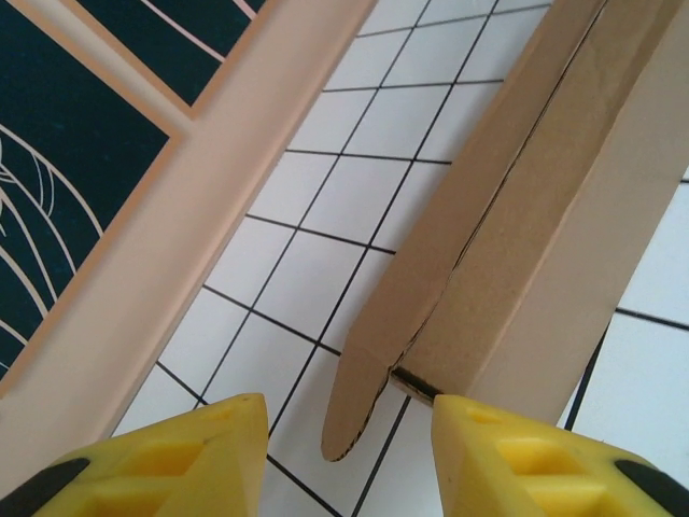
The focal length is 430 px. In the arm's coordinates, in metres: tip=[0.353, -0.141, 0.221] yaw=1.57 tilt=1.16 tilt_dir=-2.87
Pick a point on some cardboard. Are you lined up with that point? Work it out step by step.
Cardboard: pixel (489, 309)
Spot straight below the gripper: (539, 508)
Gap right in the picture ≈ 0.025 m (measured parallel to the ground, though from here the point appears left of the landing spot)
Gap up in the picture ≈ 0.044 m
Picture right, in the arm's axes = (cos(yaw), sin(yaw)) = (cos(1.57), sin(1.57)) = (0.001, 1.000)
Picture up, in the arm's axes = (-sin(yaw), cos(yaw)) = (-1.000, 0.001)
Move = gap right * picture right + gap up * picture up = 0.025 * (0.001, 1.000) + 0.044 * (-1.000, 0.001) = (-0.044, 0.025) m
Goal = tip + move = (0.353, -0.141) + (-0.044, 0.025) = (0.309, -0.116) m
Length of the move = sqrt((-0.044)^2 + 0.025^2) = 0.051 m
Lined up (within 0.02 m)? 0.051 >= 0.02, so no
